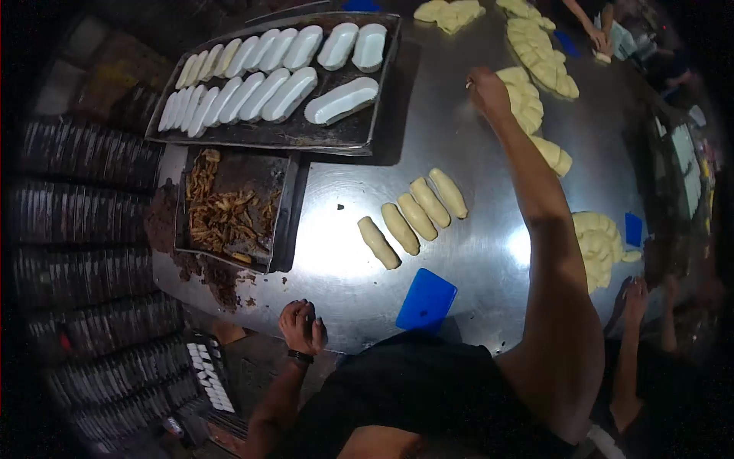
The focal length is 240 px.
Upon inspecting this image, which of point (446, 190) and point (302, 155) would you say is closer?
point (446, 190)

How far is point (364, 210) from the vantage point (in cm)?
47.8

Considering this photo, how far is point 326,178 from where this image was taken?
1.631 feet

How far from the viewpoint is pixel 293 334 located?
1.440 ft

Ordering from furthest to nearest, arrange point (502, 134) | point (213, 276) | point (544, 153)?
point (213, 276) > point (544, 153) > point (502, 134)

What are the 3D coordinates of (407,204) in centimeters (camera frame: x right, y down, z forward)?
(7.2, -4.0, 46.1)

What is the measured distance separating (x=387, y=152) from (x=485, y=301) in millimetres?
375

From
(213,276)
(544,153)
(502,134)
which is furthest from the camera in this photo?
(213,276)

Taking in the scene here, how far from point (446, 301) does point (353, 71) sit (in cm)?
53.5

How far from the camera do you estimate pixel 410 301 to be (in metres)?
0.452

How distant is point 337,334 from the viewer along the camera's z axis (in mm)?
471

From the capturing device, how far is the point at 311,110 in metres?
0.410

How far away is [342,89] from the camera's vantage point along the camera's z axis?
1.368 ft

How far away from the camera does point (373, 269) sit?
0.465 metres

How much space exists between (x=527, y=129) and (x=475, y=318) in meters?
0.426

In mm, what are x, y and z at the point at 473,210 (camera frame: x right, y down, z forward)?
(208, -29, 448)

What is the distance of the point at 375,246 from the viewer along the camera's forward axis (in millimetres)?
451

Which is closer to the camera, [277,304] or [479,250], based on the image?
[479,250]

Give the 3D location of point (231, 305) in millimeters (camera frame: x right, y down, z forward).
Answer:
(-357, 205, 500)

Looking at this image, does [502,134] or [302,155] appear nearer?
[502,134]

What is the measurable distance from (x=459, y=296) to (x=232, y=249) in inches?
20.68

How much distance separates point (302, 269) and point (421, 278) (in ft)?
0.825

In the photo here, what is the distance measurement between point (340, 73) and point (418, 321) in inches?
22.24
